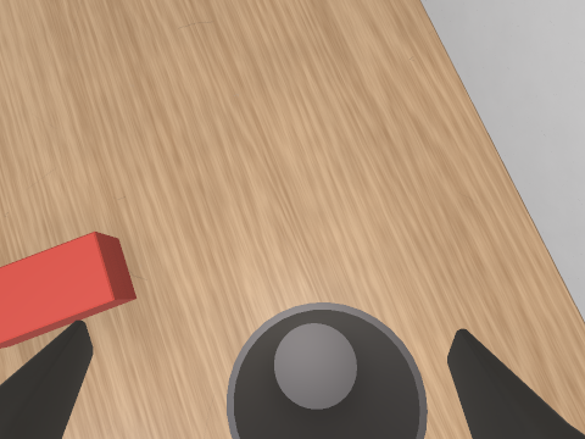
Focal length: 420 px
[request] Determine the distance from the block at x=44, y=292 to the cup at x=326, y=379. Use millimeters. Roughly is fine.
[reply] 177
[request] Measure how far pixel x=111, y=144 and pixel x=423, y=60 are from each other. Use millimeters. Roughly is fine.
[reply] 228
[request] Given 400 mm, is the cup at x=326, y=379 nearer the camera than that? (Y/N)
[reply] Y.
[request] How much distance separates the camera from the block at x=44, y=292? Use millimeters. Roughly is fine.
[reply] 237
